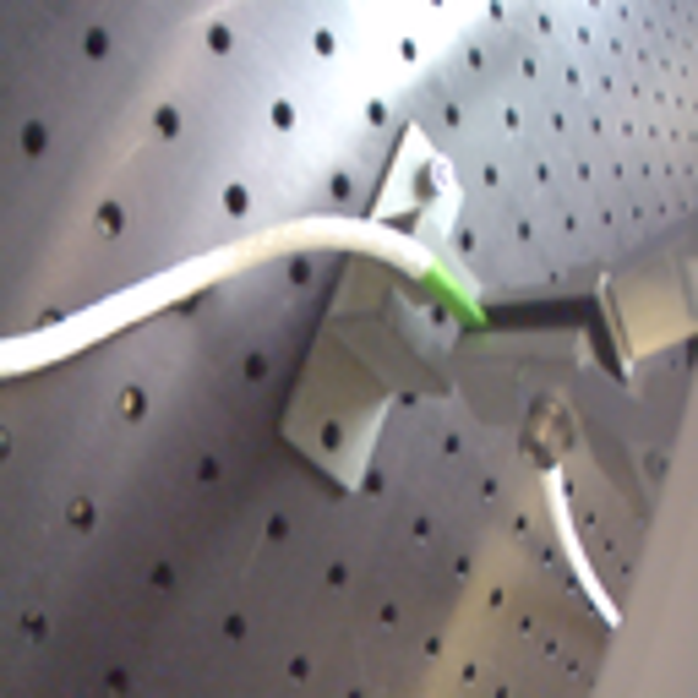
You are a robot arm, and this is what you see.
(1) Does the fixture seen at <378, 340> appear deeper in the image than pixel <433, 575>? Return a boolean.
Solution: False
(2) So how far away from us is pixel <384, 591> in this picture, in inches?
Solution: 7.1 in.
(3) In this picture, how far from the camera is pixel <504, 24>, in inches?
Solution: 8.5 in.
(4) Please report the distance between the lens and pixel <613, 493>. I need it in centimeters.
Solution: 26.7 cm.
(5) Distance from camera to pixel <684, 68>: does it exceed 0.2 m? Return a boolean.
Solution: True
